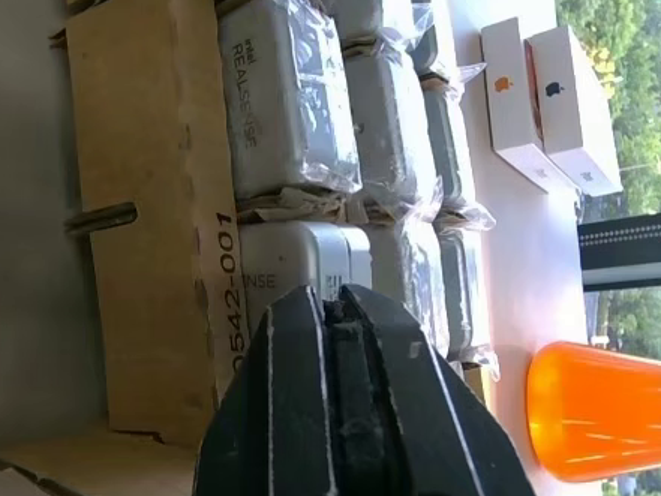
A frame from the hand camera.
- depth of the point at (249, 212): 115 millimetres
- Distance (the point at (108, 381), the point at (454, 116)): 140 millimetres
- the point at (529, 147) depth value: 374 millimetres
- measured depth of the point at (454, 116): 199 millimetres
